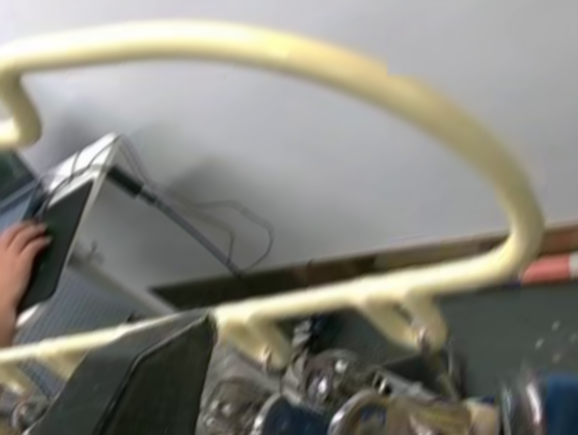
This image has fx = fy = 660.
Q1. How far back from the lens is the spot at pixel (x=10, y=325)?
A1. 978 mm.

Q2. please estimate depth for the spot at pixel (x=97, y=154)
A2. 1167 mm.

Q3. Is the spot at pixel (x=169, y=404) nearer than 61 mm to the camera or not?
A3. No.

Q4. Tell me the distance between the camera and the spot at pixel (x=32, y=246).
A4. 1051 mm.

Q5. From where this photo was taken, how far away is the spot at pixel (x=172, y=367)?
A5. 89 mm.

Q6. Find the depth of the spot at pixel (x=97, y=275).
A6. 1162 mm.

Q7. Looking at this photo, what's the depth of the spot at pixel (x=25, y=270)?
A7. 1031 mm.

